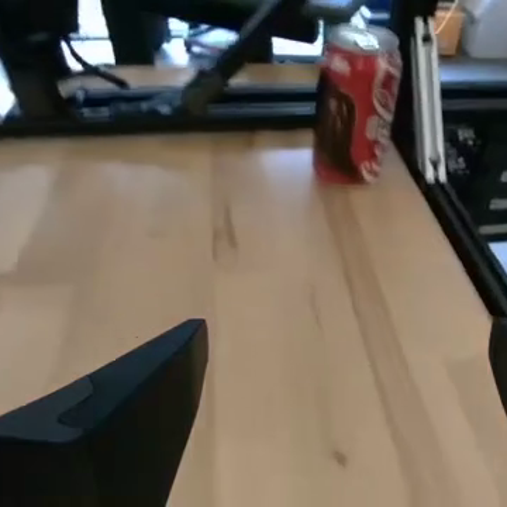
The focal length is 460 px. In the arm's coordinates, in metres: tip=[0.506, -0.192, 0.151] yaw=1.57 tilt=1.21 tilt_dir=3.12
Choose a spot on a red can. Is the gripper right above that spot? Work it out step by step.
Red can: at (359, 78)
Going straight down, the gripper lands: below the image
Error right in the image ~ 0.035 m
Error up in the image ~ 0.276 m
Image right, in the arm's axes = (cos(yaw), sin(yaw)) = (cos(1.57), sin(1.57)) = (0.001, 1.000)
Image up, in the arm's axes = (-sin(yaw), cos(yaw)) = (-1.000, 0.001)
Move = error right * image right + error up * image up = 0.035 * (0.001, 1.000) + 0.276 * (-1.000, 0.001) = (-0.276, 0.035) m
Goal = tip + move = (0.506, -0.192) + (-0.276, 0.035) = (0.230, -0.157) m
Distance to move = sqrt((-0.276)**2 + 0.035**2) = 0.278 m
Lined up (within 0.02 m)? 0.278 >= 0.02, so no
